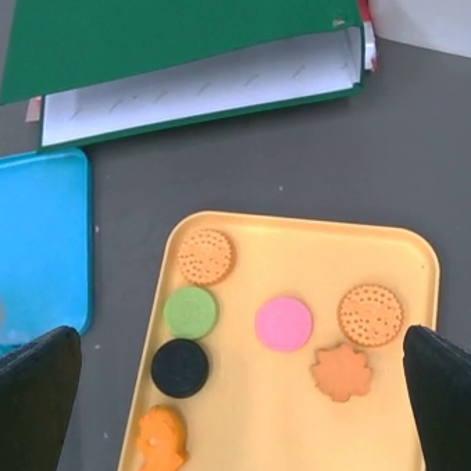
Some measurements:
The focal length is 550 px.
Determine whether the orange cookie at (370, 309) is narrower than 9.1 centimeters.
Yes
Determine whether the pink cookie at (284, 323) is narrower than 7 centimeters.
Yes
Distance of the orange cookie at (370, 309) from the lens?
41.8 centimeters
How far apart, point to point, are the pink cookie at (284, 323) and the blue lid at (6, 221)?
27.9 centimeters
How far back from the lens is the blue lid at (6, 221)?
50.5 centimeters
